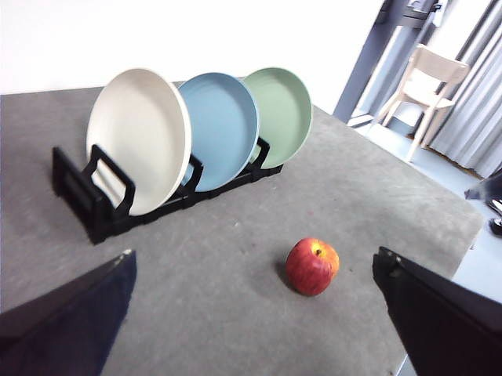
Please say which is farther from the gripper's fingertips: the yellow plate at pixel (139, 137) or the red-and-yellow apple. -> yellow plate
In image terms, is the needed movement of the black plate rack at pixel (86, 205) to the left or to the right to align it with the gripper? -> right
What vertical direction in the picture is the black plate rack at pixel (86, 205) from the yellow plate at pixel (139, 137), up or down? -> down
